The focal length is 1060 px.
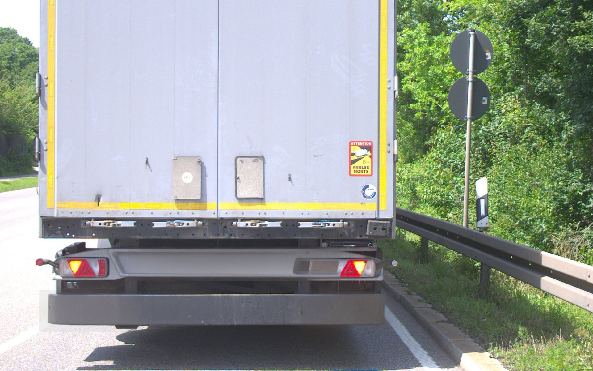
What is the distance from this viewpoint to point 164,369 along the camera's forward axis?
25.1 feet

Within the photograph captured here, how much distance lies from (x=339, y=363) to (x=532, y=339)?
1.43 m

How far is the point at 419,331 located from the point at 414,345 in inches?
33.3

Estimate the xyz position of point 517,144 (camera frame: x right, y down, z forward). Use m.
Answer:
(4.26, -0.70, 20.20)

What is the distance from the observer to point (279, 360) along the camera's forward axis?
8223mm

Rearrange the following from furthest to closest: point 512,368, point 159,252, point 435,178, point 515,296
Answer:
1. point 435,178
2. point 515,296
3. point 159,252
4. point 512,368

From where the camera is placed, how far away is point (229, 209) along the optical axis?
24.5 feet

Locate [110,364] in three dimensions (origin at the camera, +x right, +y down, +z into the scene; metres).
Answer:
(-1.37, 1.35, 7.88)

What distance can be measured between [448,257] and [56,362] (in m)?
7.96

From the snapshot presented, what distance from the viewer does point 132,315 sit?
24.8 ft

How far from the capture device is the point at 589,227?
16030 millimetres

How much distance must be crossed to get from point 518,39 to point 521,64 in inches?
55.7

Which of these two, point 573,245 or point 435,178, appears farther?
point 435,178

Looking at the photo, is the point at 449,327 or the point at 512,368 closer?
the point at 512,368

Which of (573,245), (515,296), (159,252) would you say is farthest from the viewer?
(573,245)

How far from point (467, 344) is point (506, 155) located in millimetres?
13127

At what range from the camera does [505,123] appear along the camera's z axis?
20974 millimetres

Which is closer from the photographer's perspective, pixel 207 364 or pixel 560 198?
pixel 207 364

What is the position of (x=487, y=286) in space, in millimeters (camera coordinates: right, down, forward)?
(2266, 1219, 12396)

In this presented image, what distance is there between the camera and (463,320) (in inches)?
376

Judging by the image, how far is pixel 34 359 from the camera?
8.20m

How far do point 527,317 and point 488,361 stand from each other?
89.7 inches

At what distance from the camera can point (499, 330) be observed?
28.8 ft
